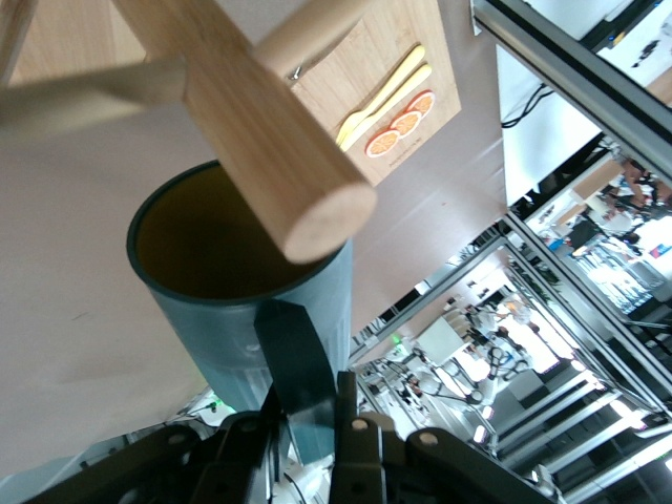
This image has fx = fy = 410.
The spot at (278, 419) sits 129 mm from the camera.
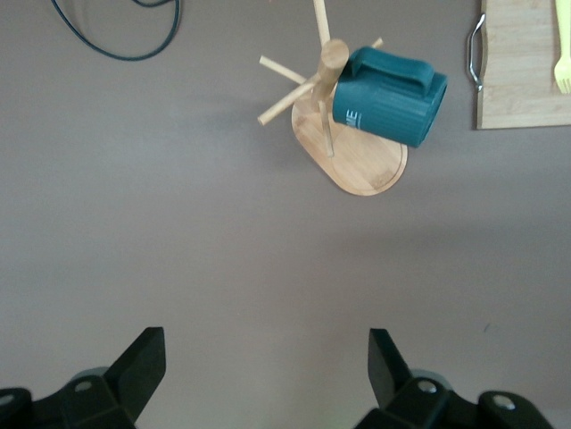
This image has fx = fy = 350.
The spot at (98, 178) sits 612 mm from the camera.
